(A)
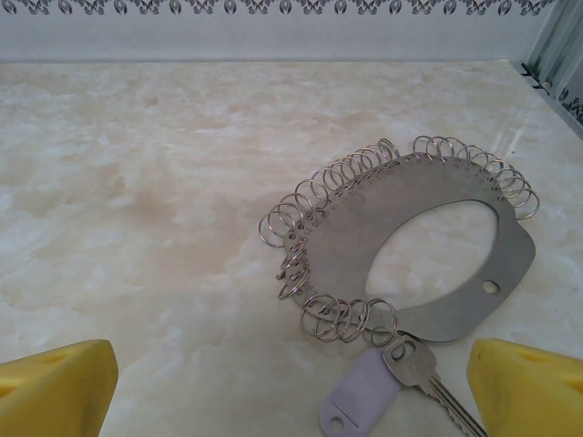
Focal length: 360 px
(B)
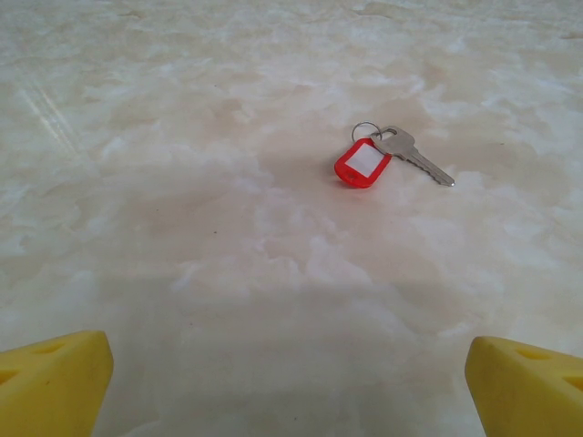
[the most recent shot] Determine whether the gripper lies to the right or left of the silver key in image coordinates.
left

